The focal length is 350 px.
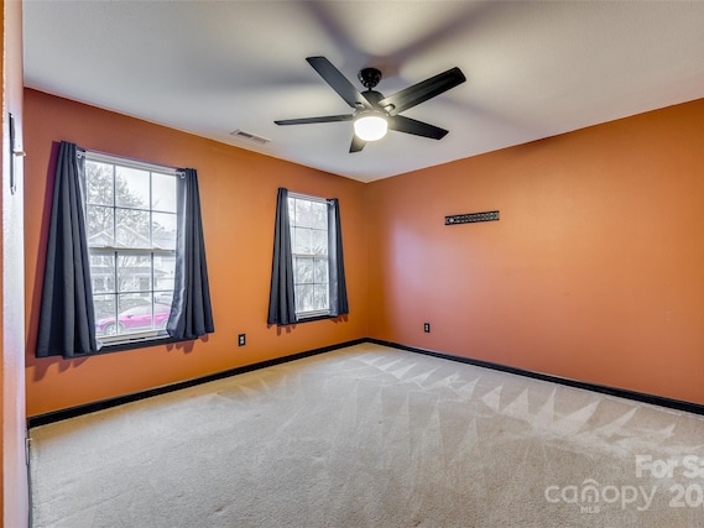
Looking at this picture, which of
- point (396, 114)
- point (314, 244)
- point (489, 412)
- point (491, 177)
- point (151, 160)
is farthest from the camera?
point (314, 244)

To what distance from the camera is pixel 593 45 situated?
197 cm

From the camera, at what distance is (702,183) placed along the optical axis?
2.56 metres

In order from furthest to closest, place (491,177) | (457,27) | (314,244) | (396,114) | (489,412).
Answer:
(314,244)
(491,177)
(489,412)
(396,114)
(457,27)

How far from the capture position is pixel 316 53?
6.92 ft

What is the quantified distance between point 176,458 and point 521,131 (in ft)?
12.4

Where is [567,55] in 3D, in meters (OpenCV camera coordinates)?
(1.31, -1.27, 2.07)

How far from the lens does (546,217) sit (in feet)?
11.2

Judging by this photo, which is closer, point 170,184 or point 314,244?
point 170,184

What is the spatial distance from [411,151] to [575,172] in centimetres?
163

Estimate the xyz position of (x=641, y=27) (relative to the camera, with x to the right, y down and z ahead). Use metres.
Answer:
(1.56, -1.28, 1.82)

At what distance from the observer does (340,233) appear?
4.78 m

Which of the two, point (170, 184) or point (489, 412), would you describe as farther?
point (170, 184)

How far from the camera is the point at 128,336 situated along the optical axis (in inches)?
122

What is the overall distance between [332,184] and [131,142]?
233 cm

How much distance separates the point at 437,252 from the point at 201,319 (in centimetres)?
276

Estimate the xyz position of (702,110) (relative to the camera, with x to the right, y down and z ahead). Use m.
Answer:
(2.68, -1.18, 2.56)

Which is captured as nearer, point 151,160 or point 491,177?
point 151,160

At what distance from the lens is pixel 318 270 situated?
474 centimetres

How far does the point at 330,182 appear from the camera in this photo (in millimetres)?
4748

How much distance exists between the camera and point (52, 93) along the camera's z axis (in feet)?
8.86

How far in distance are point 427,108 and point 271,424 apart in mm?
2703

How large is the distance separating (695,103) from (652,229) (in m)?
0.99
